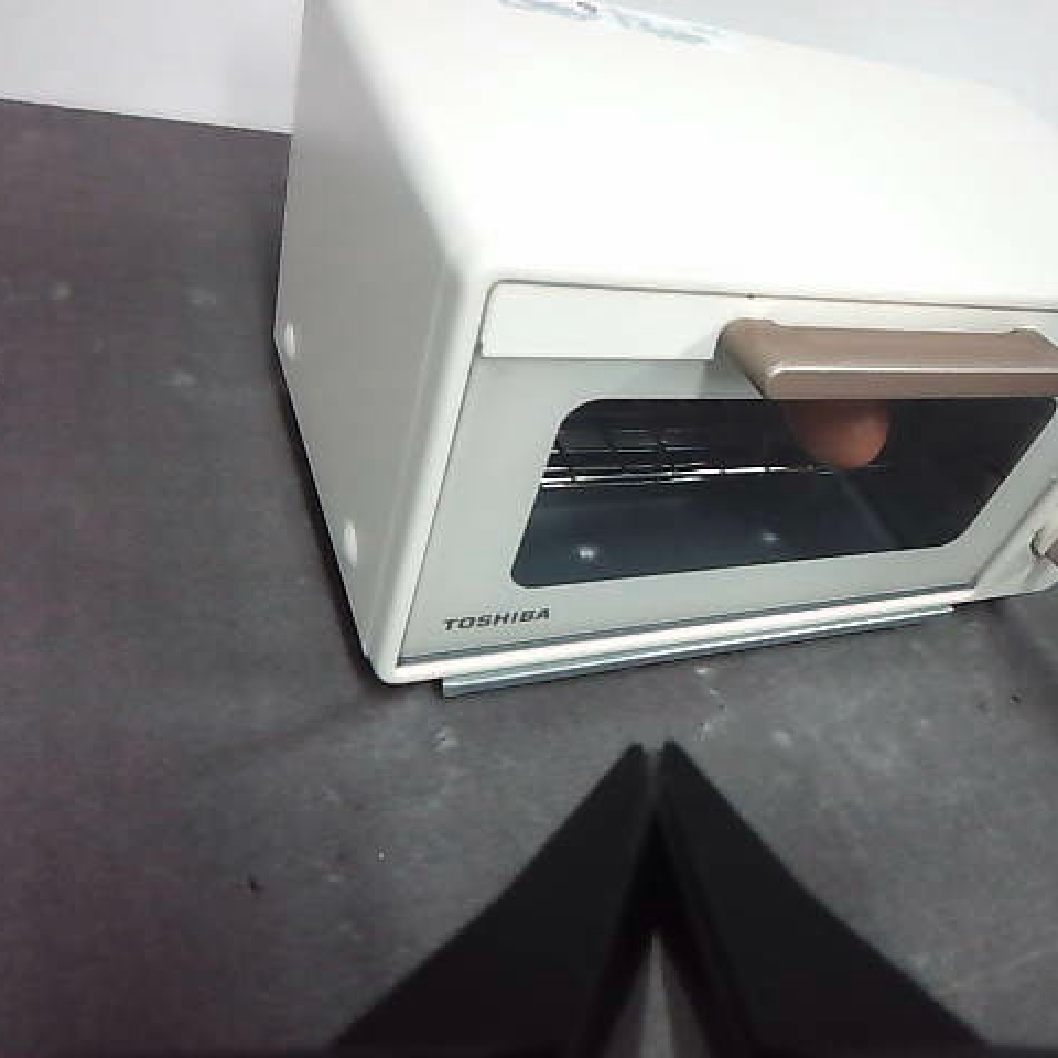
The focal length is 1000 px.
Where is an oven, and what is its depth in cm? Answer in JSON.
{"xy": [706, 201], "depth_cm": 31.5}
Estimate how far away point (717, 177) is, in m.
0.33
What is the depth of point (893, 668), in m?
0.50
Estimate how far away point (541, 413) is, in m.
0.30
